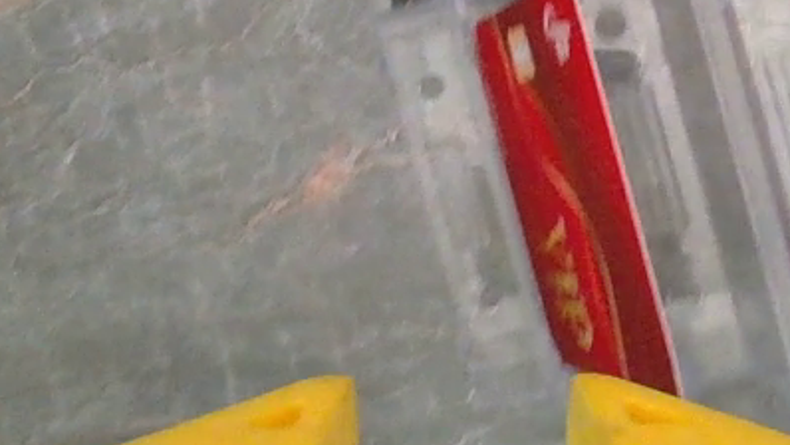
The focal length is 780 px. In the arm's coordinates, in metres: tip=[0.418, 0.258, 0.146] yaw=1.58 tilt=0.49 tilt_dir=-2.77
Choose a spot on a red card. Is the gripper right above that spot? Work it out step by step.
Red card: pixel (562, 159)
Where the gripper would land: (531, 266)
Error right in the picture ≈ 0.008 m
Error up in the picture ≈ 0.027 m
Picture right, in the arm's axes = (cos(yaw), sin(yaw)) = (cos(1.58), sin(1.58)) = (-0.009, 1.000)
Picture up, in the arm's axes = (-sin(yaw), cos(yaw)) = (-1.000, -0.009)
Move = error right × picture right + error up × picture up = 0.008 × (-0.009, 1.000) + 0.027 × (-1.000, -0.009) = (-0.027, 0.008) m
New position = tip + move = (0.418, 0.258) + (-0.027, 0.008) = (0.391, 0.266) m
Distance to move = √((-0.027)² + 0.008²) = 0.028 m
Lined up (within 0.02 m)? 0.028 ≥ 0.02, so no
